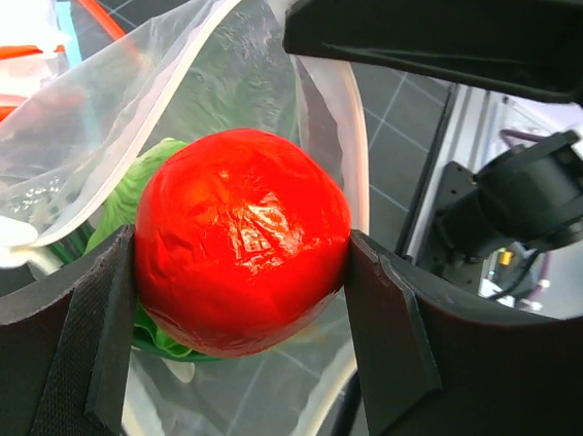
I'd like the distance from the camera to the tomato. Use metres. 0.115m
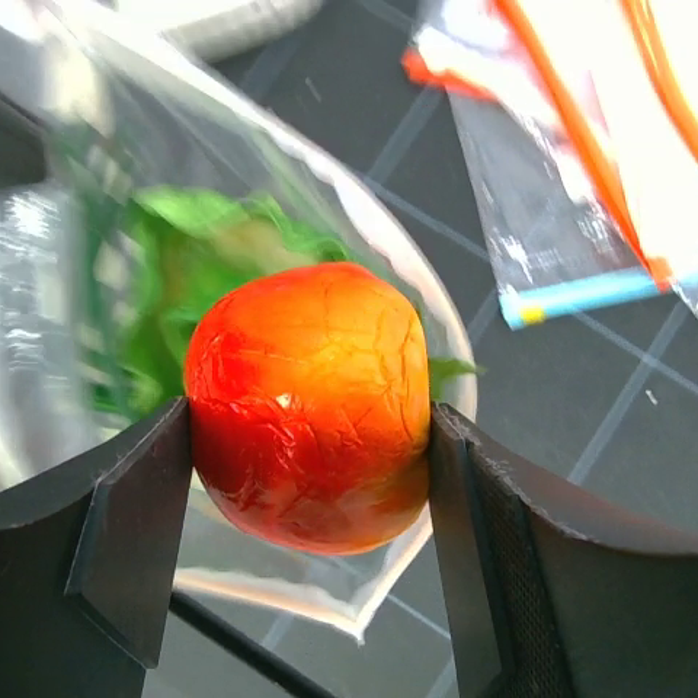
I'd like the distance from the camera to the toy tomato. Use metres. 0.121m
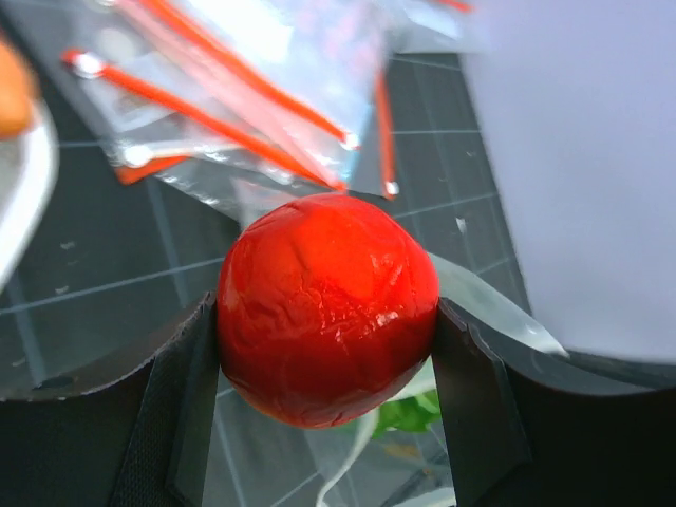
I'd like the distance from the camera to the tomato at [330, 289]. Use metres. 0.115m
